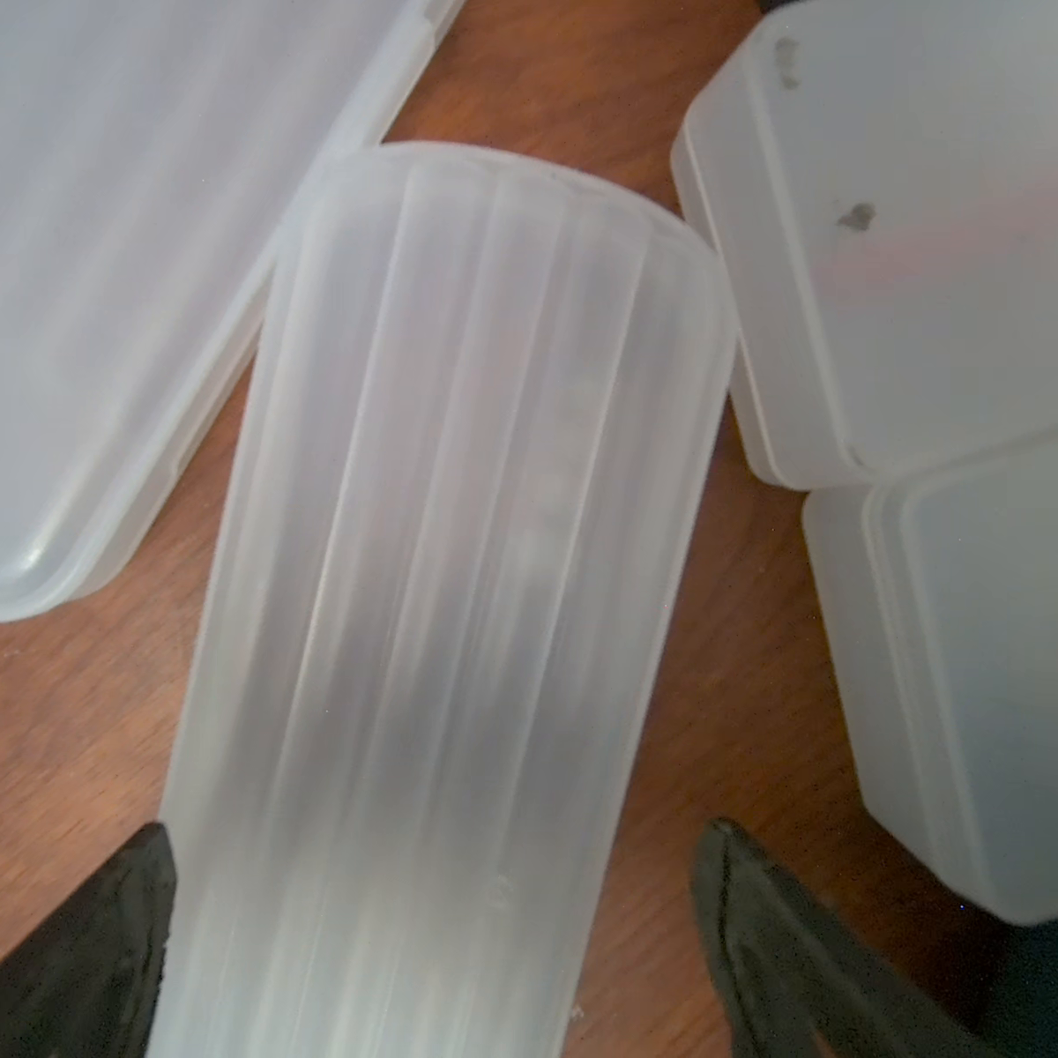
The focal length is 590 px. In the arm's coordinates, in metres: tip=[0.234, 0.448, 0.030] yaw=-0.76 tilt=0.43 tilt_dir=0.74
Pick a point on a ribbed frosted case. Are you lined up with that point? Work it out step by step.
Ribbed frosted case: at (491, 376)
Spot straight below the gripper: (442, 798)
Offset right in the picture ≈ 0.008 m
Offset up in the picture ≈ 0.073 m
Picture right, in the arm's axes = (cos(yaw), sin(yaw)) = (cos(-0.76), sin(-0.76)) = (0.725, -0.689)
Picture up, in the arm's axes = (-sin(yaw), cos(yaw)) = (0.689, 0.725)
Move = offset right * picture right + offset up * picture up = 0.008 * (0.725, -0.689) + 0.073 * (0.689, 0.725) = (0.056, 0.047) m
New position = tip + move = (0.234, 0.448) + (0.056, 0.047) = (0.290, 0.495) m
Length of the move = sqrt(0.056^2 + 0.047^2) = 0.073 m
Lined up (within 0.02 m)? 0.073 >= 0.02, so no
